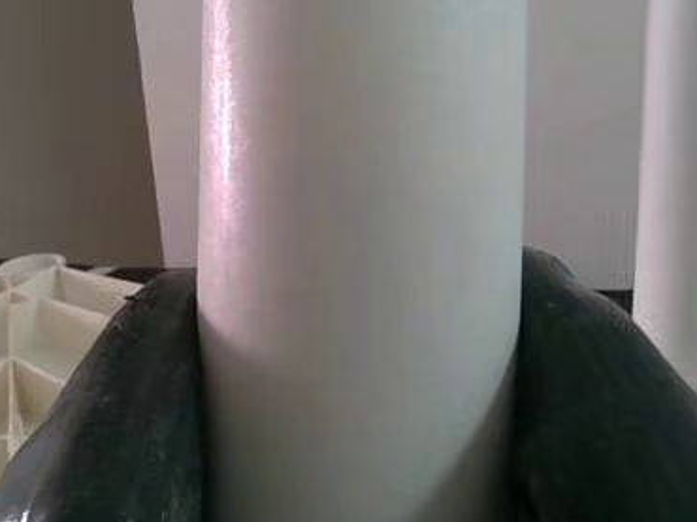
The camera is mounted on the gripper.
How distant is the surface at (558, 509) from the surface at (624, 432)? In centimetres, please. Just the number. 0.8
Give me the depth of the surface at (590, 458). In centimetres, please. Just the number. 6.3
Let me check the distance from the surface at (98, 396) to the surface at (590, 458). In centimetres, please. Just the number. 4.1
